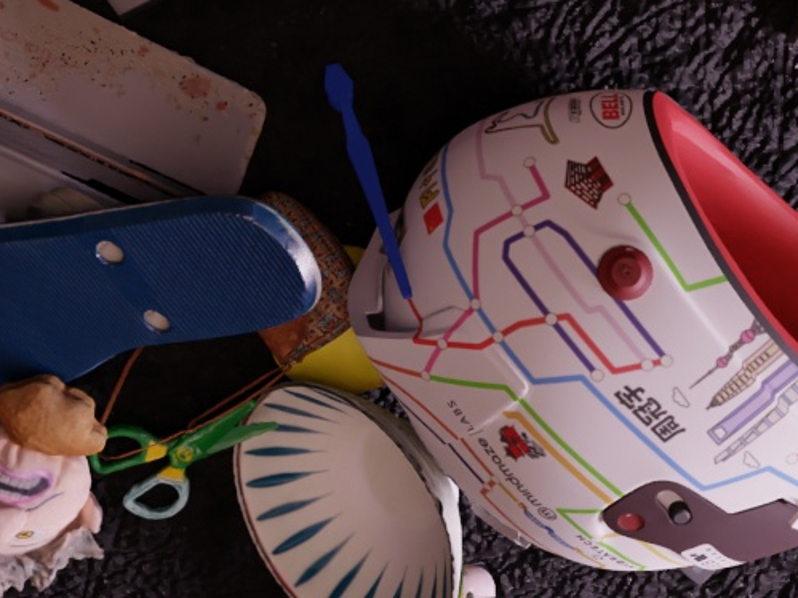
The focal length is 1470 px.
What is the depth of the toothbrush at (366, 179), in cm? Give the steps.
Edges: (335, 63), (403, 298)
True span across the view ≈ 13.2 cm
Apparent span = sqrt((403 - 335)^2 + (298 - 63)^2) = 245 px
Distance from the camera = focal length * true span / apparent span = 1470 * 13.2 / 245 = 79.2 cm
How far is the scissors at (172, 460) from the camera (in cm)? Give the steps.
Edges: (127, 512), (253, 400)
True span across the view ≈ 10.2 cm
Apparent span = sqrt((253 - 127)^2 + (512 - 400)^2) = 169 px
Distance from the camera = focal length * true span / apparent span = 1470 * 10.2 / 169 = 88.7 cm
